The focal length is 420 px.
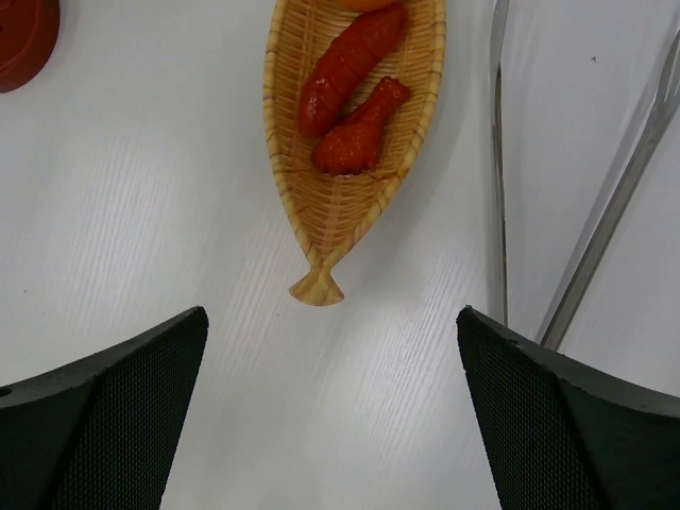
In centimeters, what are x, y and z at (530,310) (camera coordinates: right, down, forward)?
(12.9, 3.5, 28.1)

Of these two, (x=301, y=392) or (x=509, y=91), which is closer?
(x=509, y=91)

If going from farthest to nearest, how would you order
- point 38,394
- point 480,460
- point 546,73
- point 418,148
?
1. point 480,460
2. point 546,73
3. point 418,148
4. point 38,394

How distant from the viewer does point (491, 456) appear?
11.8cm

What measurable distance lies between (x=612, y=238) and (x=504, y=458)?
224 mm

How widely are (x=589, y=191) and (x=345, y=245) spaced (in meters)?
0.168

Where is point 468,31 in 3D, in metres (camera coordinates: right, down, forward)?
(0.084, -0.150, 0.272)

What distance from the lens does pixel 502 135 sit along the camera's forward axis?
0.274m

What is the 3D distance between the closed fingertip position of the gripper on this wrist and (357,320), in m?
0.145

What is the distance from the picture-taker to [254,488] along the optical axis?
1.003 feet

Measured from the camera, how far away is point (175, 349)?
12.0 cm

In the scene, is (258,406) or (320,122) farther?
(258,406)

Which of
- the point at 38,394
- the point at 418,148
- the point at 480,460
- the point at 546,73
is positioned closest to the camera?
the point at 38,394

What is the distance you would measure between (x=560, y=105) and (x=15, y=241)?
39.9 centimetres

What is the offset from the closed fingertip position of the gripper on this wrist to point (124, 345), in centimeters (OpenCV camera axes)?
(-5.1, 0.2, -4.3)

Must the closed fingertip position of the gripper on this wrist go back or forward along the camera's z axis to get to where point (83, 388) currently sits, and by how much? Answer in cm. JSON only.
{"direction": "back", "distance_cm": 7.0}

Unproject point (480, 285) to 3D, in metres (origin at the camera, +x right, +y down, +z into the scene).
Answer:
(0.096, 0.018, 0.283)

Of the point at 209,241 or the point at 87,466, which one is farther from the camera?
the point at 209,241

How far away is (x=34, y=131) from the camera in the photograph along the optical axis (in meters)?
0.301

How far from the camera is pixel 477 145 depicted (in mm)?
276

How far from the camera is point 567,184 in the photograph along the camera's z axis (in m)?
0.273

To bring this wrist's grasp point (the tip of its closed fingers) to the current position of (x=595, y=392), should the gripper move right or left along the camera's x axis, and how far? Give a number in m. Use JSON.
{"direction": "right", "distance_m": 0.052}

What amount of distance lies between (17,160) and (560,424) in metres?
0.373

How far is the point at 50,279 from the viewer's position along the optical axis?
12.10 inches

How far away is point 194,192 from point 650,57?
314 millimetres

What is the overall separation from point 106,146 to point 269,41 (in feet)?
0.462

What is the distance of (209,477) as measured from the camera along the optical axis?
30.8cm
